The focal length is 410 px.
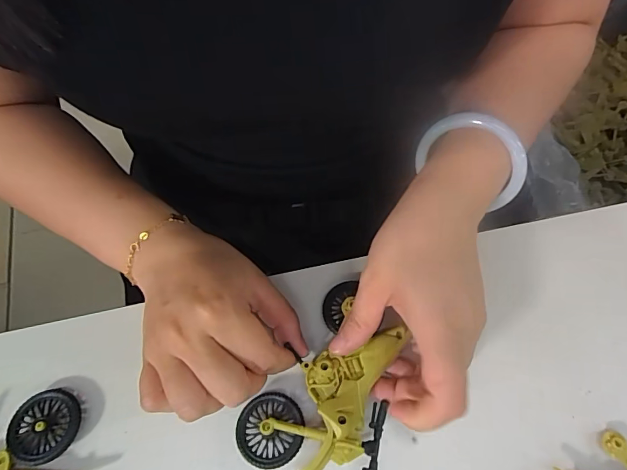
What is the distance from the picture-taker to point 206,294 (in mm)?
204

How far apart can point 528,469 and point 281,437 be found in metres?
0.141

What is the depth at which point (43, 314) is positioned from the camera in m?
1.109

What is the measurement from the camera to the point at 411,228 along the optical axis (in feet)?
0.688

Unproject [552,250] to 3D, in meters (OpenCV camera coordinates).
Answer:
(0.166, 0.011, 0.274)

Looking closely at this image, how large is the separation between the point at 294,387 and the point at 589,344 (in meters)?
0.190

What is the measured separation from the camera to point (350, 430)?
21.2cm

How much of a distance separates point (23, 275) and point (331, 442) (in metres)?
1.212

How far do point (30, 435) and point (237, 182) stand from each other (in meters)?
0.197

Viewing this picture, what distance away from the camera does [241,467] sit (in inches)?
9.08

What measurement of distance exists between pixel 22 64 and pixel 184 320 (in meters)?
0.127

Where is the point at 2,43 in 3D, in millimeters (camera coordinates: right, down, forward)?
(-122, -75, 167)

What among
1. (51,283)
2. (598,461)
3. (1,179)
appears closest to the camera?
(598,461)

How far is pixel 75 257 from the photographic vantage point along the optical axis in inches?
47.85

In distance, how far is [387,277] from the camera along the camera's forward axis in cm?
20.7

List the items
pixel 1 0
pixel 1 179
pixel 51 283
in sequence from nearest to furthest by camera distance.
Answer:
pixel 1 0 < pixel 1 179 < pixel 51 283

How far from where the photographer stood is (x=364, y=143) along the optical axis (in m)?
0.278

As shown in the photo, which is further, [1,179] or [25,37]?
[1,179]

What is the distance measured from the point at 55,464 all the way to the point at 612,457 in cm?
31.3

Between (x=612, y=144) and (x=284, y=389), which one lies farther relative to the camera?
(x=612, y=144)

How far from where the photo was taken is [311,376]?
0.231 metres

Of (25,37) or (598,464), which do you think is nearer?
(25,37)

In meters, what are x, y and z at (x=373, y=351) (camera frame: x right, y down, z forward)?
(0.035, 0.068, 0.233)
